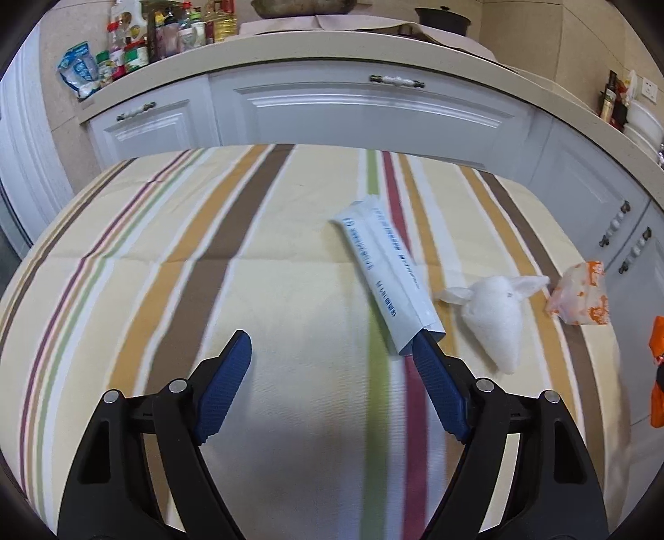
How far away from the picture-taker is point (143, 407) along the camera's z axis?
6.0 cm

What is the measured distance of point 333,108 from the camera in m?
0.46

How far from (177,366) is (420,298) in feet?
0.47

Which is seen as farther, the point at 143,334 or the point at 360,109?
the point at 360,109

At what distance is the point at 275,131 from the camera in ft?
1.62

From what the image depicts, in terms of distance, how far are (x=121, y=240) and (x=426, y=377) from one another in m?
0.28

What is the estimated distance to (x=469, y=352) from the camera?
0.13 metres

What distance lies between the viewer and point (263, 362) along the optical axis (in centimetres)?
12.7

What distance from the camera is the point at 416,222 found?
0.21 m

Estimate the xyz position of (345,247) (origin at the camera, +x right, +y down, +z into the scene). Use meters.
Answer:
(0.009, -0.015, 0.185)

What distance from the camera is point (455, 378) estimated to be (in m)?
0.08

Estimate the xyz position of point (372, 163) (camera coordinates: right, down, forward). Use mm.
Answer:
(46, -125, 284)

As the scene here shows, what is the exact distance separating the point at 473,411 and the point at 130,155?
763mm

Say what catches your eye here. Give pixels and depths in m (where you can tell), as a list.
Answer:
- striped tablecloth (125,291): 0.151 m
- long white-and-blue wrapper (386,274): 0.144 m
- orange-printed wrapper (581,295)
- crumpled white tissue (494,316): 0.116 m

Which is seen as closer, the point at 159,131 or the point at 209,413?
the point at 209,413

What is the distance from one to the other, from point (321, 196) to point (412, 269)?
12.3cm

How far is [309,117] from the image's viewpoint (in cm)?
47.4

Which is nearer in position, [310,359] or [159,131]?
[310,359]
